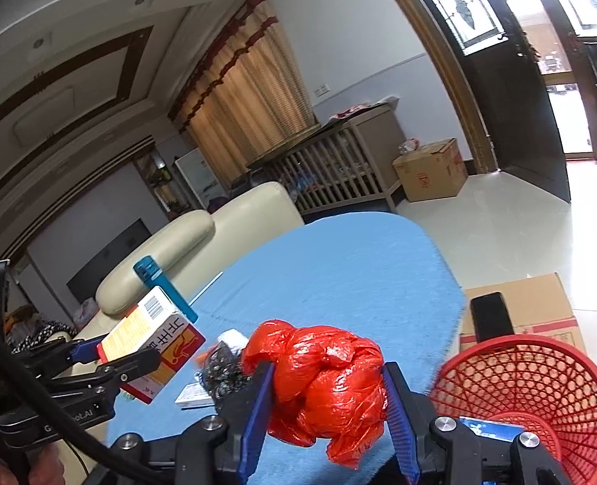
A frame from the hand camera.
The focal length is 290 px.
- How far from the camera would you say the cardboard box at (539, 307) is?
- Roughly 392 mm from the viewpoint.
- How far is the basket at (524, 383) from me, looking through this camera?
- The camera is 257 mm from the basket at (524, 383).
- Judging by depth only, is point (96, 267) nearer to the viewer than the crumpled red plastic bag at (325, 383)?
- No.
